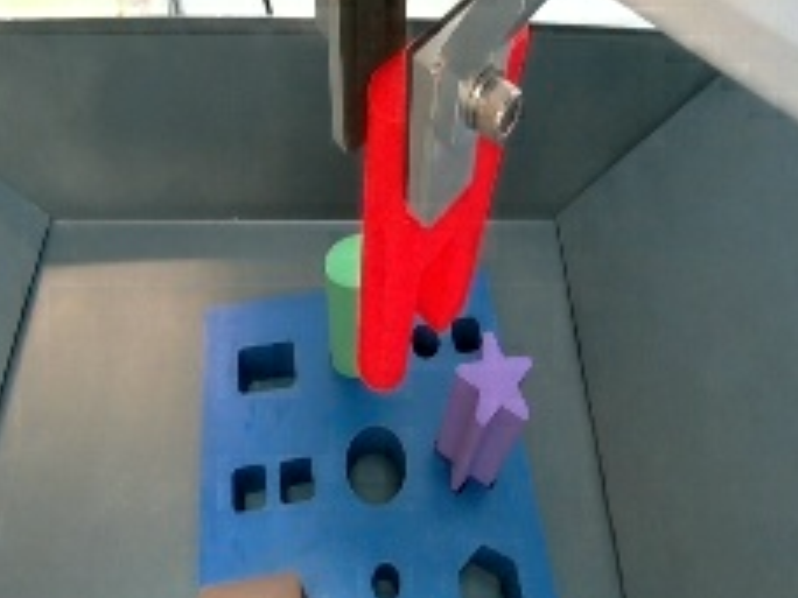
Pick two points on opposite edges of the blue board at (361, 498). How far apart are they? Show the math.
Real size ≈ 22.4 cm
Edges: (204, 498), (530, 498)
Size in the image = 530 − 204 = 326 px
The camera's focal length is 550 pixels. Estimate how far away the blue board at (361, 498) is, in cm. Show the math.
Distance = focal length × real size / size in the image = 550 × 22.4 / 326 = 37.8 cm
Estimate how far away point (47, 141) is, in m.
0.473
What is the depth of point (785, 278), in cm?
36.9
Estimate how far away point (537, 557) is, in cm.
36.2
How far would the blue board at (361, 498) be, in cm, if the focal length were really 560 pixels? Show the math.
Distance = focal length × real size / size in the image = 560 × 22.4 / 326 = 38.5 cm
